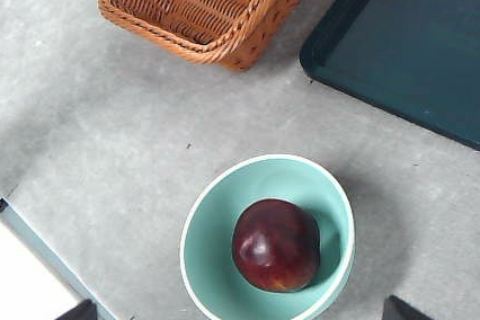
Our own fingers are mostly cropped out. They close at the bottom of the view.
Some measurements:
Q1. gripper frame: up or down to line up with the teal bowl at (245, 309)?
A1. Down

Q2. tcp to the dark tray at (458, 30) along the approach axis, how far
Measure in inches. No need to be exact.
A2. Approx. 12 inches

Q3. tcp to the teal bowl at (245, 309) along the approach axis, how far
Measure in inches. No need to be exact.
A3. Approx. 7 inches

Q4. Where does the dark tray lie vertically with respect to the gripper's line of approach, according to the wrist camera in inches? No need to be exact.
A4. 2 inches up

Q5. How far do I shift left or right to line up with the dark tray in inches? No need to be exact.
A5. 6 inches to the right

